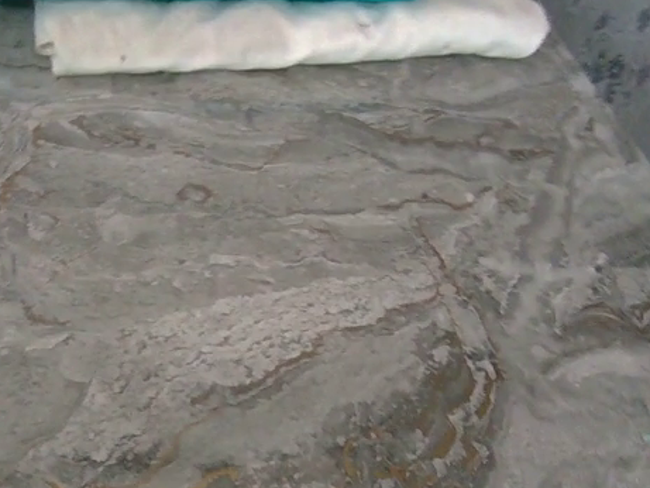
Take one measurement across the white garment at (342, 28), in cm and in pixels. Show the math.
Actual size ≈ 26.4 cm
Edge pixels: (35, 38), (547, 22)
Size in pixels = √((547 − 35)² + (38 − 22)²) = 512 px
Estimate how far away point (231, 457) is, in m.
0.18
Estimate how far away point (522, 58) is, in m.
0.31
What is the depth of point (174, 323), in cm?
20.0
